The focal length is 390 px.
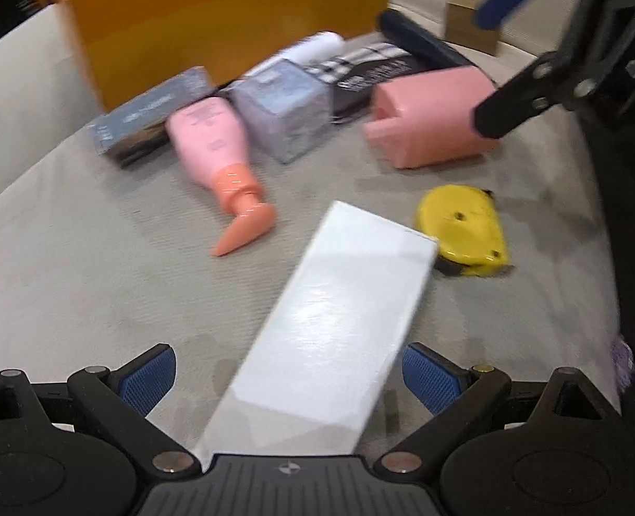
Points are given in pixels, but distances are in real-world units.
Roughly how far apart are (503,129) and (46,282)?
289mm

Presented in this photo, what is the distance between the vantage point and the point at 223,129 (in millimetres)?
227

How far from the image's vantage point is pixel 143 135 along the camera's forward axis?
0.794ft

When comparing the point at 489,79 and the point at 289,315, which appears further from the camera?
the point at 489,79

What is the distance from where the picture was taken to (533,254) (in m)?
0.212

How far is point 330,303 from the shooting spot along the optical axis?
0.567 feet

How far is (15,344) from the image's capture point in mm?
201

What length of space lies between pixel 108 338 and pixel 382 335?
15.2 cm

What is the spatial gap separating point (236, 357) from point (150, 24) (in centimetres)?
22.9

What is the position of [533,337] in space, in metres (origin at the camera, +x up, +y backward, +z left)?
(-0.043, -0.184, -0.117)

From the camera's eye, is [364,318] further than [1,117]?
No

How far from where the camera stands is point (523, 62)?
336mm

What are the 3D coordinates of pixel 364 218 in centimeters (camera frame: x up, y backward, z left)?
(2.0, -19.5, -2.4)

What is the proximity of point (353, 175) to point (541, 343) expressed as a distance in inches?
6.08

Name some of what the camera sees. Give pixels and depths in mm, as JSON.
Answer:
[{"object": "yellow tape measure", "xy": [464, 231], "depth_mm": 204}, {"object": "pink bottle", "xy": [219, 153], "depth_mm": 221}, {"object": "beige sofa seat", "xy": [78, 262], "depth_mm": 229}, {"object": "long white box", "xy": [329, 330], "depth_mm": 166}]

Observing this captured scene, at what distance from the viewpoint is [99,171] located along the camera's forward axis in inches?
10.87

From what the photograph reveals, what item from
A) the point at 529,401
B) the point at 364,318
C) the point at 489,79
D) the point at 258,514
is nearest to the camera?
the point at 258,514

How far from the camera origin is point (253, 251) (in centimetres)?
22.1
